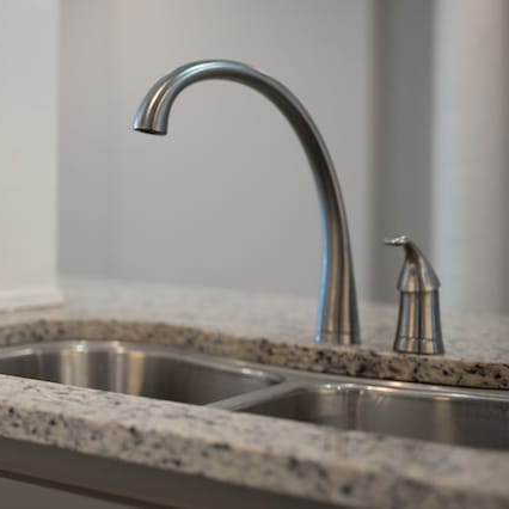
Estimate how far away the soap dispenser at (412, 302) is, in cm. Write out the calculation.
Endpoints: (408, 237), (418, 354)
Actual size ≈ 13.1 cm
Size in the image = √((418 - 408)² + (354 - 237)²) = 117 px
Focal length ≈ 1740 px
Depth = focal length × actual size / size in the image = 1740 × 13.1 / 117 = 194.8 cm
